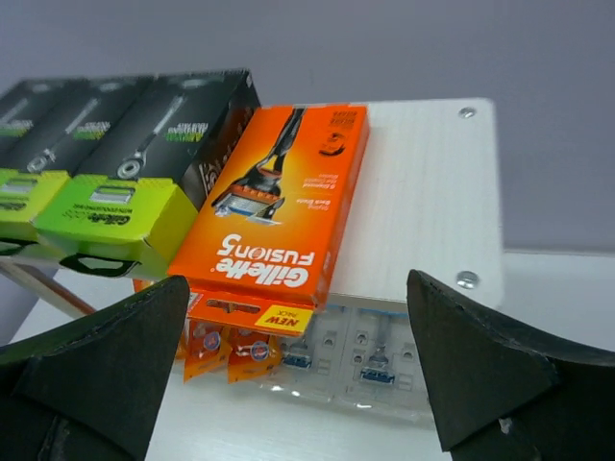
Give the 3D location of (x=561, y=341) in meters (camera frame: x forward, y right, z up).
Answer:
(0.080, 0.054, -0.023)

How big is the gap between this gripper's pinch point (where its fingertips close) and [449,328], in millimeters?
63

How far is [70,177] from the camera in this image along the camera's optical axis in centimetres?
26.9

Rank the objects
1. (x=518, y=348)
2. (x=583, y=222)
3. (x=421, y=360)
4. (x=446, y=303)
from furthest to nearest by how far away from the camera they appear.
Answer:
(x=583, y=222) → (x=421, y=360) → (x=446, y=303) → (x=518, y=348)

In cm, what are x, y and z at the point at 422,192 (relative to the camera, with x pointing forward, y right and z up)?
(25.7, 7.6, 2.7)

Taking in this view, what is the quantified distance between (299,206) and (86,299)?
0.663 meters

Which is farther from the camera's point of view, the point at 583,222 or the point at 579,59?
the point at 583,222

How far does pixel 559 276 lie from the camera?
1.834 feet

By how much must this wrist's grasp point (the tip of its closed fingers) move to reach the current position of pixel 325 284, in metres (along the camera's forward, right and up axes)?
(0.069, 0.014, -0.010)

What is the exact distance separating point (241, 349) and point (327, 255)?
33.3cm

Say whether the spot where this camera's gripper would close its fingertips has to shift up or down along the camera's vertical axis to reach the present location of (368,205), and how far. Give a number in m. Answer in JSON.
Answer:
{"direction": "up", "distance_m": 0.038}

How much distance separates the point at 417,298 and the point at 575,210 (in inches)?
19.20

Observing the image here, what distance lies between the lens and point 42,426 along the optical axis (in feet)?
0.226

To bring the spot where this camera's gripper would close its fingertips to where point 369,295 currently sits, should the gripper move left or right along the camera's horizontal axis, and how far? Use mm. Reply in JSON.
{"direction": "right", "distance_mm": 40}

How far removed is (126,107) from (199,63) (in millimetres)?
158

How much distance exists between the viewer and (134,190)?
24.2 cm

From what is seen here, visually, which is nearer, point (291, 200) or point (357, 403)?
point (291, 200)

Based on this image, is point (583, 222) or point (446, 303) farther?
point (583, 222)

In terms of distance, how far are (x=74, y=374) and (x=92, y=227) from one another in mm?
177

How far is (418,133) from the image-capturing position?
295 millimetres

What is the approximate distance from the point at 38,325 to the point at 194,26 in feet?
2.093

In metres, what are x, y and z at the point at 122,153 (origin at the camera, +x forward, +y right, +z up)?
(0.271, -0.134, 0.058)

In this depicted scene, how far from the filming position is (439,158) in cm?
27.3

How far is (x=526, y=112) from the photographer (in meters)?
0.405

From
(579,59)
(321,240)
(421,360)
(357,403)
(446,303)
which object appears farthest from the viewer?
(357,403)

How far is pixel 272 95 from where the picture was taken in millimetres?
454

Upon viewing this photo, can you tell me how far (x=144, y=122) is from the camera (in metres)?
0.290
